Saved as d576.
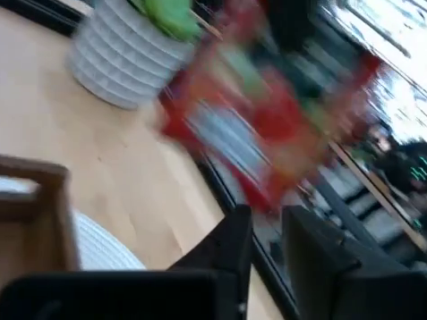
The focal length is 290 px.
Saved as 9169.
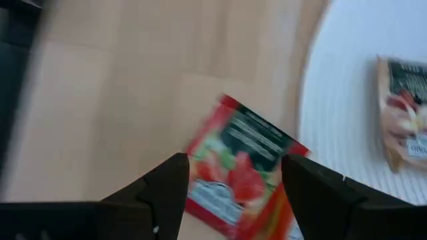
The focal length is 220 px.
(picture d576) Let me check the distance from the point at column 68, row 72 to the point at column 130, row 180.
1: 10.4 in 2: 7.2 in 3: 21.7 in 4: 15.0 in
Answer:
2
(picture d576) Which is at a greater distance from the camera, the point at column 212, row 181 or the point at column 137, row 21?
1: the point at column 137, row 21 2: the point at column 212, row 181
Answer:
2
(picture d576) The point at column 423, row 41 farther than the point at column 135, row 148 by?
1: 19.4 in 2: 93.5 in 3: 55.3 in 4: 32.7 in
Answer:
2
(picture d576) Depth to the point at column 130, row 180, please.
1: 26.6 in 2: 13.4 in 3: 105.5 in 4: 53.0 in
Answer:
2
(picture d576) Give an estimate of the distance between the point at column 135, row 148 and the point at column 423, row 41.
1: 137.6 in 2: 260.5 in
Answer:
1
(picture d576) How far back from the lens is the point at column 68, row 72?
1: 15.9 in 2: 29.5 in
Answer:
1
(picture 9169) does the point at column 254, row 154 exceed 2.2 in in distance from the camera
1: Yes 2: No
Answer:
1
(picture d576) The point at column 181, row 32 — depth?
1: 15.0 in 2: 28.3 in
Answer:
1
